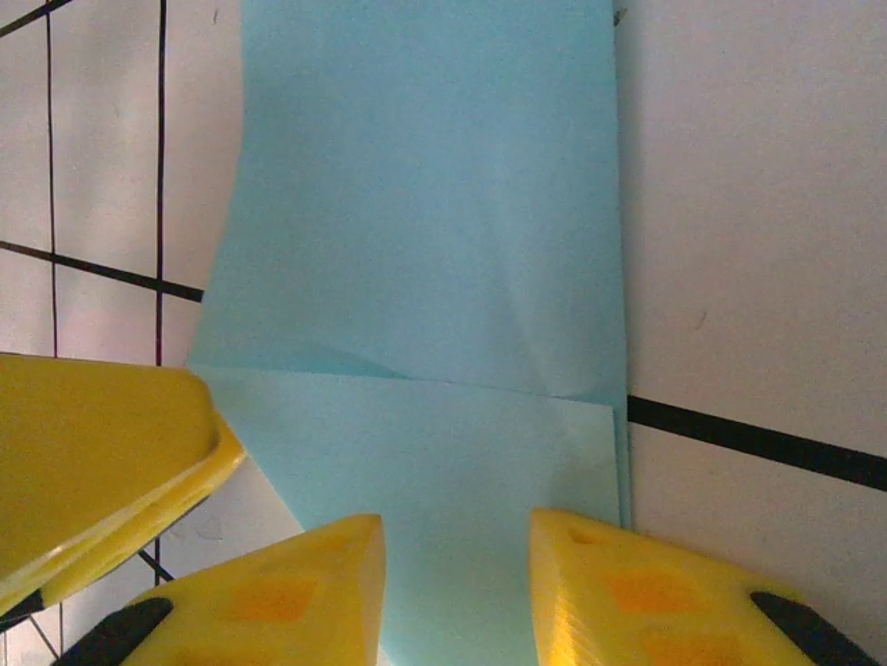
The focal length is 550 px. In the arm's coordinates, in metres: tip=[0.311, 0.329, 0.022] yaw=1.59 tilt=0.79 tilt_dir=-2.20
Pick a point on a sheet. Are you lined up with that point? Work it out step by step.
Sheet: pixel (431, 208)
Spot straight below the gripper: (489, 524)
Gap right in the image ≈ -0.011 m
Gap up in the image ≈ 0.059 m
Image right, in the arm's axes = (cos(yaw), sin(yaw)) = (cos(1.59), sin(1.59)) = (-0.019, 1.000)
Image up, in the arm's axes = (-sin(yaw), cos(yaw)) = (-1.000, -0.019)
Move = gap right × image right + gap up × image up = -0.011 × (-0.019, 1.000) + 0.059 × (-1.000, -0.019) = (-0.059, -0.012) m
Target = tip + move = (0.311, 0.329) + (-0.059, -0.012) = (0.252, 0.317) m
Distance to move = √((-0.059)² + (-0.012)²) = 0.060 m
Lined up (within 0.02 m)? 0.060 ≥ 0.02, so no
